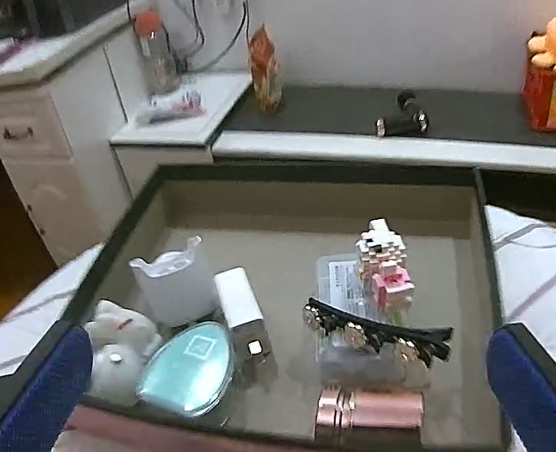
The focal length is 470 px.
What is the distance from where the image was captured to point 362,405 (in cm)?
23.1

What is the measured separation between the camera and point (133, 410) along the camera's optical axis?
0.787 ft

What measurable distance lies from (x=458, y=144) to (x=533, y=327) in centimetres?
80.5

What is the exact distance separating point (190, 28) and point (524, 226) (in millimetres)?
1230

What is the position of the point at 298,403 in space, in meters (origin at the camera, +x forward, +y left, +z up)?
(0.284, -0.012, -0.112)

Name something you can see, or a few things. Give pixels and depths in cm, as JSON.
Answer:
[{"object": "box", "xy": [488, 284], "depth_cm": 28.3}, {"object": "egg-shaped case", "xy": [186, 368], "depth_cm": 27.6}]

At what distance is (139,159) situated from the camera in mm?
1222

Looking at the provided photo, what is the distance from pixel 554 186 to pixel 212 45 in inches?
40.60

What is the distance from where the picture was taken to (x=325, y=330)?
27.9 cm

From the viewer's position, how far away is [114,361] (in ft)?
0.886

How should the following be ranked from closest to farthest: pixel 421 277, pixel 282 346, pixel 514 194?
pixel 282 346, pixel 421 277, pixel 514 194

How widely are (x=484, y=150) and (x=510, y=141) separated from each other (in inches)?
3.39

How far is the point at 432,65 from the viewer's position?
120.6 cm

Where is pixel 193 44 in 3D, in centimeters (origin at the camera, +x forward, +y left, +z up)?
(136.5, 26.3, 55.5)

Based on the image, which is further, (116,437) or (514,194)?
(514,194)

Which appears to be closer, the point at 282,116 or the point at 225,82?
the point at 282,116

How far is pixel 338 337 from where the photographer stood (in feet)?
0.916

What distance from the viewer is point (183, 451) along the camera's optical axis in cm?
25.0
